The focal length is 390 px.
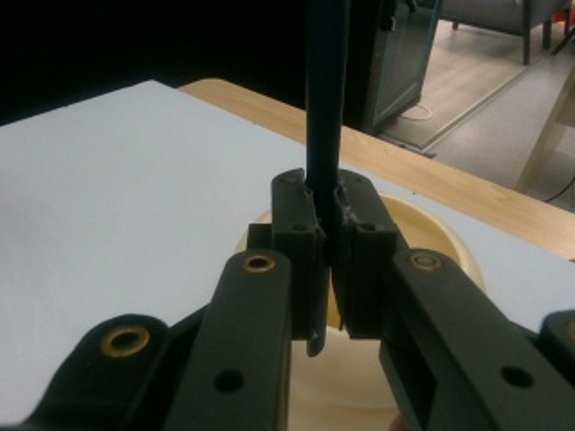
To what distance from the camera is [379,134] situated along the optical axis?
1944mm

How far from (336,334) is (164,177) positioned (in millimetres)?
281

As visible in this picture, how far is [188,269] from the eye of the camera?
278 mm

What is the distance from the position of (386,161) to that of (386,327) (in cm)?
37.4

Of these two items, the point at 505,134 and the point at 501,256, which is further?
the point at 505,134

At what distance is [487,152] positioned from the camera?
183.4cm

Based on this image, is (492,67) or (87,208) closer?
(87,208)

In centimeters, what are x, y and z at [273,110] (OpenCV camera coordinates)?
(-1.9, -14.0, 52.5)

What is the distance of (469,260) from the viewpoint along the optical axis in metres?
0.153

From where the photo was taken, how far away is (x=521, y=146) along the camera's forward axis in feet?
6.158

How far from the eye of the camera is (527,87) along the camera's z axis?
2.471 metres

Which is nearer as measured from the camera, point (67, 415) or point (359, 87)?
point (67, 415)

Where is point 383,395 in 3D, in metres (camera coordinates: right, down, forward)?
(0.032, 0.060, 0.129)

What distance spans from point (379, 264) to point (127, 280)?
0.762ft

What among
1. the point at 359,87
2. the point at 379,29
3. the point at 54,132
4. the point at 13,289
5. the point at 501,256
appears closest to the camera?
the point at 13,289

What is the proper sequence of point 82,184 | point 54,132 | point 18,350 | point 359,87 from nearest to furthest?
1. point 18,350
2. point 82,184
3. point 54,132
4. point 359,87

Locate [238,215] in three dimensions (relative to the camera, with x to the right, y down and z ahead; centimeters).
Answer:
(-4.0, 0.0, 32.7)

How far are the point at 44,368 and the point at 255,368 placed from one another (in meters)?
0.224

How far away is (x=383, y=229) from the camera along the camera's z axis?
0.258 feet

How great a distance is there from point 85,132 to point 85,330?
0.881ft

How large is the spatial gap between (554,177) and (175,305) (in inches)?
73.50

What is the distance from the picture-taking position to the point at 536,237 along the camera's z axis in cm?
34.5

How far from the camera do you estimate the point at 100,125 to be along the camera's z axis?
442mm
